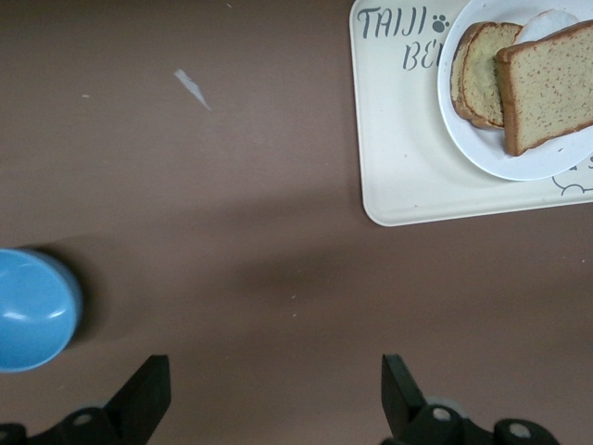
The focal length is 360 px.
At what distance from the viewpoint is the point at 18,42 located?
0.376 metres

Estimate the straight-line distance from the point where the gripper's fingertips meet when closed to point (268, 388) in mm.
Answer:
336

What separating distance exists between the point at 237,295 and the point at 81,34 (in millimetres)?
335

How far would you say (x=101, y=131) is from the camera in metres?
0.397

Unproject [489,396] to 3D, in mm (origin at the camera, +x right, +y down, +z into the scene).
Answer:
(263, 234, 492)

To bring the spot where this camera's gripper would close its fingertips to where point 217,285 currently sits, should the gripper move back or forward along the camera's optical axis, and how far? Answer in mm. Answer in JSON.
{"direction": "forward", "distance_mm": 272}

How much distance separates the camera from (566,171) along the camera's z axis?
17.63 inches

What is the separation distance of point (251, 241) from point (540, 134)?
13.81 inches

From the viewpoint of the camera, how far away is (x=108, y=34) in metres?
0.382

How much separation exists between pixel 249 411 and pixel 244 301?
0.495 ft

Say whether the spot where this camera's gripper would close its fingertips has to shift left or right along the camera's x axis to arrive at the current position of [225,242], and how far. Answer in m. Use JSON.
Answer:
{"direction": "left", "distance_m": 0.078}

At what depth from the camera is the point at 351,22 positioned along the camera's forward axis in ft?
1.300

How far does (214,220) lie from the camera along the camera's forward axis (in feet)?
1.389

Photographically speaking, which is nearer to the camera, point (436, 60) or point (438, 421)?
point (438, 421)

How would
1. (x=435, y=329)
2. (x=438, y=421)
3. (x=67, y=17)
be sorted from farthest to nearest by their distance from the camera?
(x=435, y=329) → (x=67, y=17) → (x=438, y=421)

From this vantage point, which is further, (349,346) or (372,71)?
(349,346)

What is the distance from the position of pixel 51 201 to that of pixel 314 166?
0.303 metres

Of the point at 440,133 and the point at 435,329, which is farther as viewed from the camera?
the point at 435,329

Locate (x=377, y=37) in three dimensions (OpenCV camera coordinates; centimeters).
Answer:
(8.9, -21.6, 40.8)

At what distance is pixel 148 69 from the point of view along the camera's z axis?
39.1cm

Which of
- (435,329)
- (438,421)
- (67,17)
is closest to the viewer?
(438,421)

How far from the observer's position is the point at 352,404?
1.570 feet

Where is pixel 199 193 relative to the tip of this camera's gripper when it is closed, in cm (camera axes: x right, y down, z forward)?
(-10.5, -10.1, 25.3)

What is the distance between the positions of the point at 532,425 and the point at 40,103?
0.488 meters

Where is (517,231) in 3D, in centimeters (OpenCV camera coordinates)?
(28.1, 0.6, 45.8)

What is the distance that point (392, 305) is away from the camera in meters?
0.460

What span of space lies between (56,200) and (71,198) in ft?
0.054
